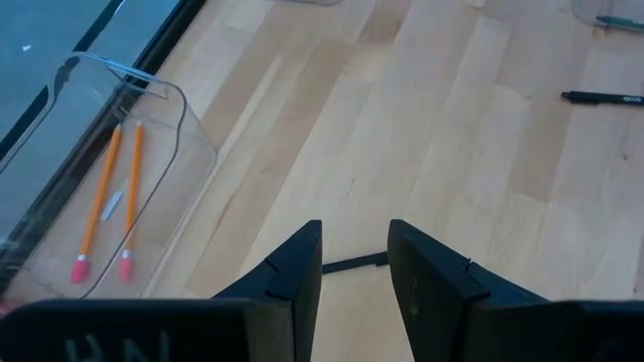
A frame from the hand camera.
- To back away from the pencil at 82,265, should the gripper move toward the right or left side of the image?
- Right.
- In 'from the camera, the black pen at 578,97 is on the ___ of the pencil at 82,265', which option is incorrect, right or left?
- Left.
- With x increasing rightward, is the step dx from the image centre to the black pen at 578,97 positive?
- Yes.
